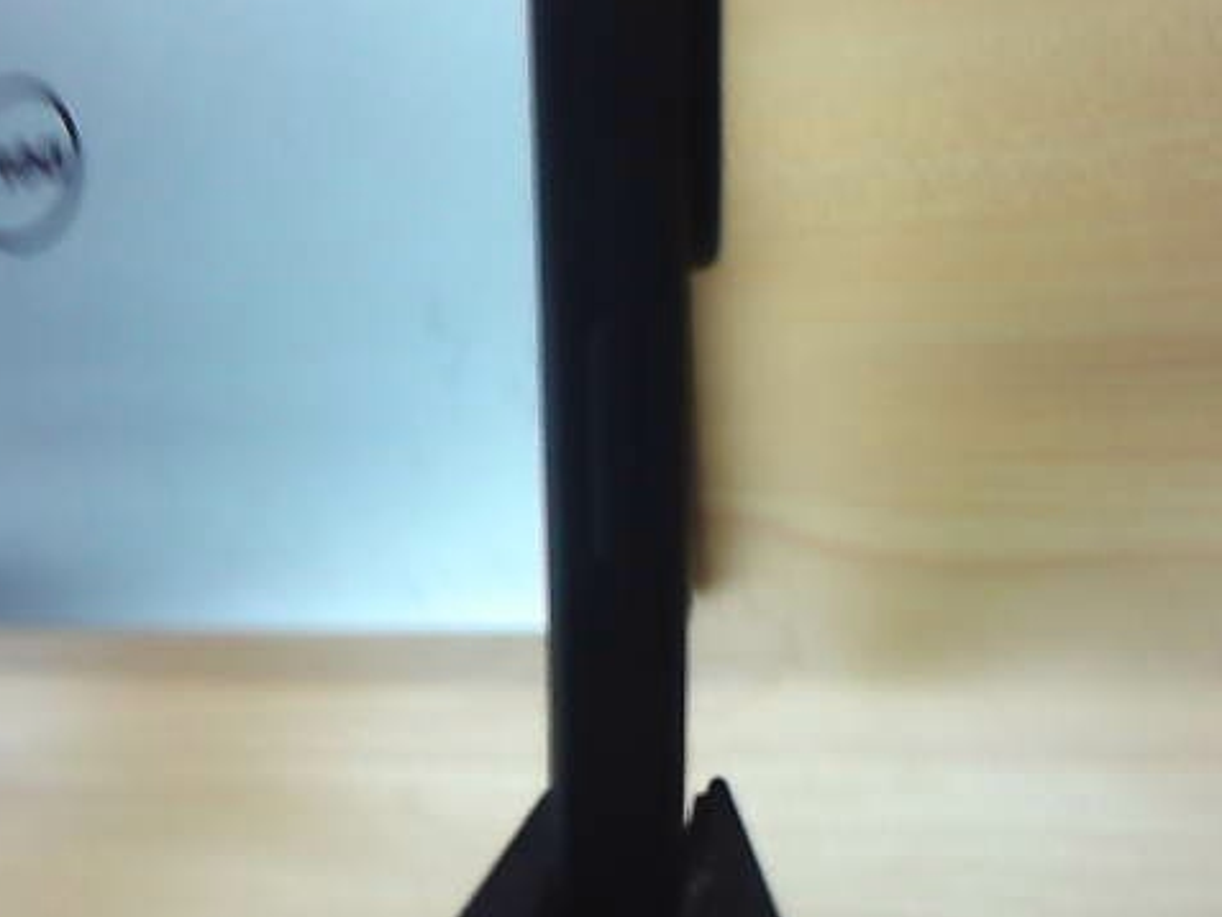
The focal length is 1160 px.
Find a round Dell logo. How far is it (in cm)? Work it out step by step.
Location: (16, 147)
Edges: (16, 75), (16, 252)
Size in pixels = 252 - 75 = 177 px
True size: about 4.2 cm
Distance = focal length * true size / size in pixels = 1160 * 4.2 / 177 = 27.5 cm
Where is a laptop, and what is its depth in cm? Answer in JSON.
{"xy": [234, 293], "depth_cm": 26.0}
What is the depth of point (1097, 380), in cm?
21.9
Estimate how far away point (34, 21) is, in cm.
27.8
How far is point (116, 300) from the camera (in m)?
0.271
